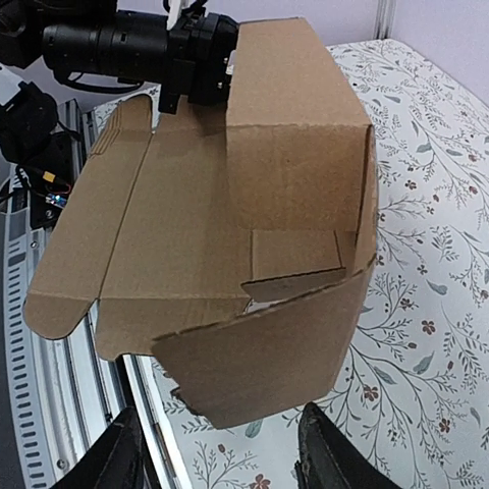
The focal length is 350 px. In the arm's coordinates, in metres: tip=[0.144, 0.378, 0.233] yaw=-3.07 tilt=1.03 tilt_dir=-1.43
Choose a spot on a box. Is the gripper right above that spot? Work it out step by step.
Box: pixel (150, 241)
Where the gripper would land: (246, 439)
Offset right in the image ~ -0.047 m
Offset up in the image ~ 0.113 m
Image right, in the arm's axes = (cos(yaw), sin(yaw)) = (cos(-3.07), sin(-3.07)) = (-0.997, -0.072)
Image up, in the arm's axes = (-sin(yaw), cos(yaw)) = (0.072, -0.997)
Move = offset right * image right + offset up * image up = -0.047 * (-0.997, -0.072) + 0.113 * (0.072, -0.997) = (0.055, -0.109) m
Goal = tip + move = (0.144, 0.378) + (0.055, -0.109) = (0.199, 0.269) m
Length of the move = sqrt(0.055**2 + (-0.109)**2) = 0.122 m
Lined up (within 0.02 m)? 0.122 >= 0.02, so no
